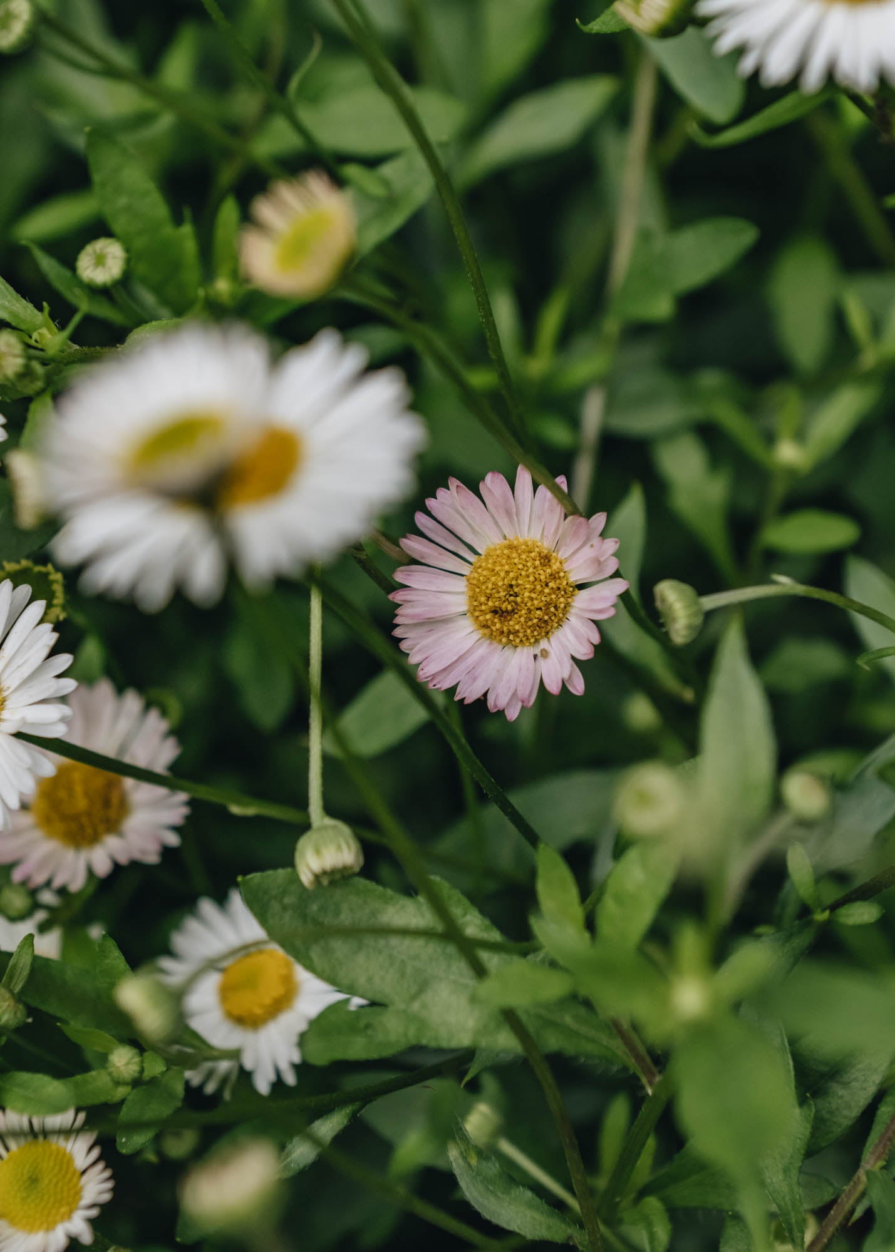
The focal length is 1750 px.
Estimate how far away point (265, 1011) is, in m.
0.163
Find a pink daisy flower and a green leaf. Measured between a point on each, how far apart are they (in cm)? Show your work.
Pink daisy flower: at (504, 591), depth ≈ 15.4 cm
Green leaf: at (144, 223), depth ≈ 16.6 cm
Gap in the image plane ≈ 4.9 cm
Depth gap = 16.6 - 15.4 = 1.2 cm
Straight-line distance = √(gap in the image plane² + depth gap²) = √(4.9² + 1.2²) = 5.0 cm
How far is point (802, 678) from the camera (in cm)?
19.3
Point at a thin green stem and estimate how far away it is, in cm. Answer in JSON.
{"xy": [171, 781], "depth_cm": 13.9}
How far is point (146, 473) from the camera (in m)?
0.109
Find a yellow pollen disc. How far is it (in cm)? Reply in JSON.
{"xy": [518, 592], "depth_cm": 15.4}
